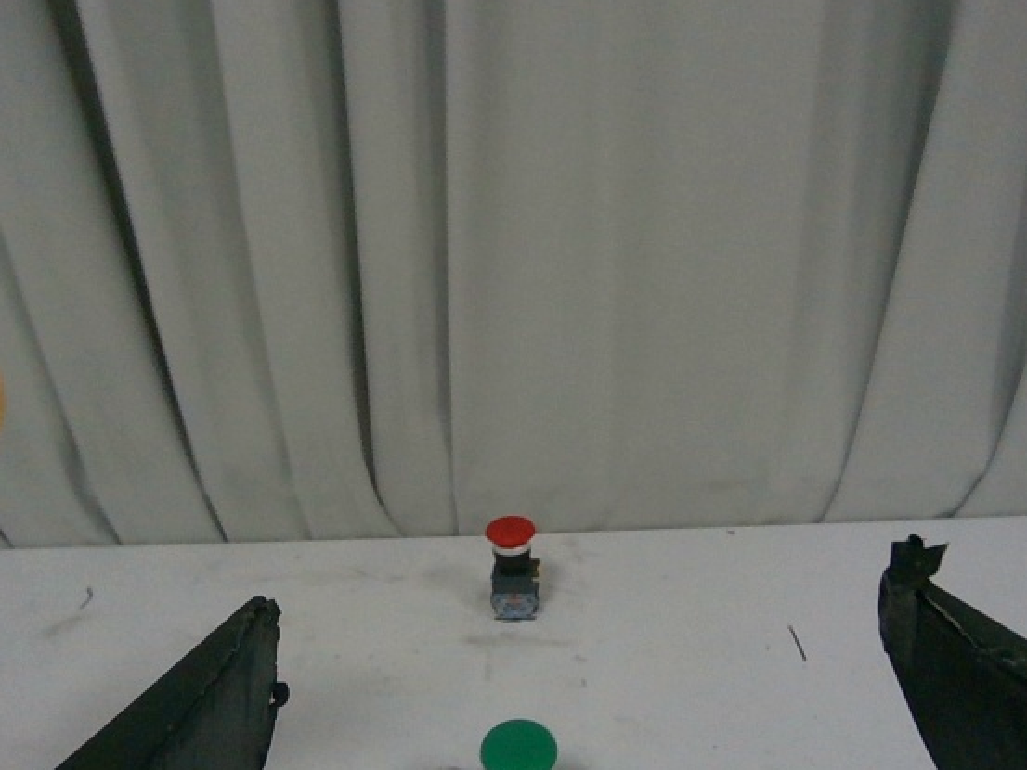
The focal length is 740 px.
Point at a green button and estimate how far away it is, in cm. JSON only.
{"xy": [517, 748], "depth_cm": 35.5}
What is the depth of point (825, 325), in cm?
57.1
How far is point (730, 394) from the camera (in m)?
0.598
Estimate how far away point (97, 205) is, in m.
0.561
